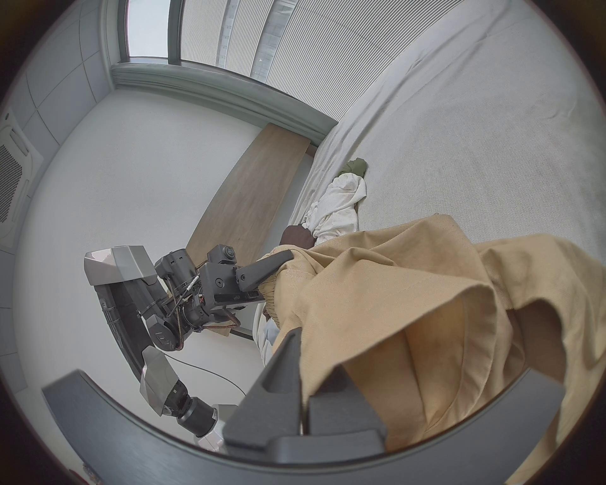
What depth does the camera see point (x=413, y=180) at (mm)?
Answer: 221 millimetres.
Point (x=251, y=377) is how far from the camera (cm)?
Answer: 75.9 centimetres.
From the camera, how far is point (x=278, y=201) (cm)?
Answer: 100.9 centimetres.
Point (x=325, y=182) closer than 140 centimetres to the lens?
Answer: Yes.
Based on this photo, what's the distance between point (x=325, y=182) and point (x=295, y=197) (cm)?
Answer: 52.4 centimetres.
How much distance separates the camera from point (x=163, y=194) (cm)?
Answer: 81.0 centimetres.
